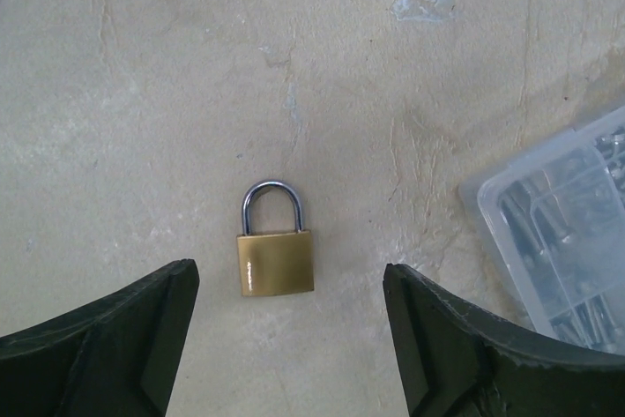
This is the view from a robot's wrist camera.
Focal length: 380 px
**Question:** aligned with the brass padlock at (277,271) within 4.9 cm?
**Answer:** yes

**Question:** Is the brass padlock still farther away than 4 cm along the line the tool tip is pointing?
**Answer:** no

